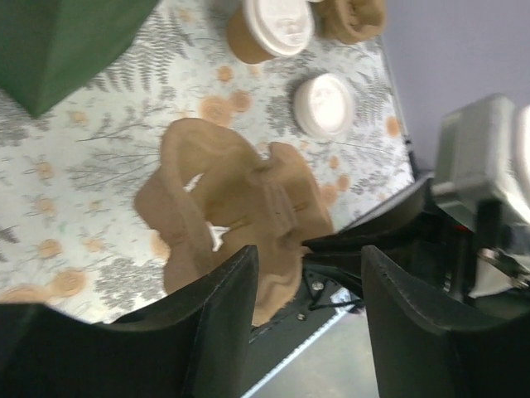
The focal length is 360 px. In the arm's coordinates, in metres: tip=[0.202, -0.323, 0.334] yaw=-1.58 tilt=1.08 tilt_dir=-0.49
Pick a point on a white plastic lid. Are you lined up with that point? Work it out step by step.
White plastic lid: pixel (279, 20)
Spot straight below the gripper: (124, 223)
Error right in the image ≈ 0.133 m
Error up in the image ≈ 0.230 m
Image right, in the arm's axes = (cos(yaw), sin(yaw)) = (cos(-1.58), sin(-1.58)) = (-0.009, -1.000)
Image up, in the arm's axes = (-sin(yaw), cos(yaw)) = (1.000, -0.009)
Move = error right · image right + error up · image up = 0.133 · (-0.009, -1.000) + 0.230 · (1.000, -0.009) = (0.229, -0.135) m
New position = tip + move = (0.202, -0.323) + (0.229, -0.135) = (0.431, -0.458) m
Length of the move = √(0.229² + (-0.135)²) = 0.266 m
Lined up (within 0.02 m)? 0.266 ≥ 0.02, so no
